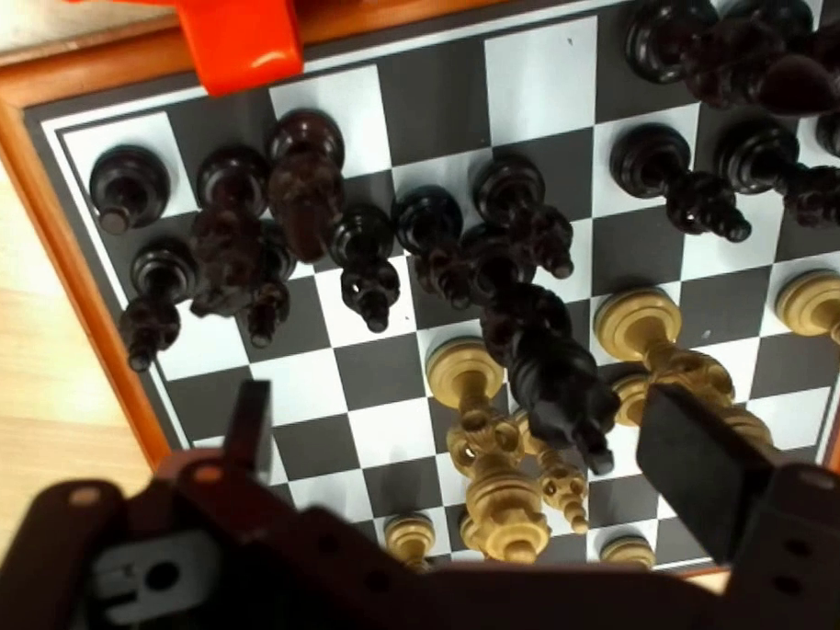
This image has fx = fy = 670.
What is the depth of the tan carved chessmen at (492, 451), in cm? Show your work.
Actual size ~ 2.8 cm
Endpoints: (452, 461), (522, 444)
Size in pixels = sqrt((522 - 452)**2 + (461 - 444)**2) = 72 px
Distance = focal length * actual size / size in pixels = 670 * 2.8 / 72 = 26.1 cm
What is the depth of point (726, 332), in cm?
31.4
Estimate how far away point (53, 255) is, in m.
0.282
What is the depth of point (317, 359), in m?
0.313
